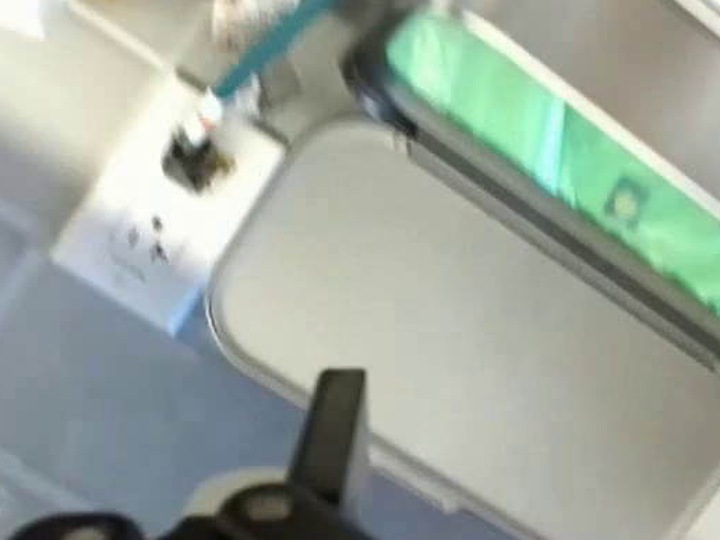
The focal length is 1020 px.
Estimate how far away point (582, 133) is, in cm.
31.2
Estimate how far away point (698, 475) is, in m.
0.600
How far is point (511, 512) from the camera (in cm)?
56.7
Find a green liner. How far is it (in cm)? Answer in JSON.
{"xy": [648, 200], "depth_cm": 32.7}
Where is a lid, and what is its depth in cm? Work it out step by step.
Location: (482, 341)
Edges: (255, 208), (695, 518)
Size in pixels = √((695 − 255)² + (518 − 208)²) = 538 px
Physical size ≈ 30.7 cm
Distance = focal length × physical size ÷ size in pixels = 1020 × 30.7 ÷ 538 = 58.2 cm
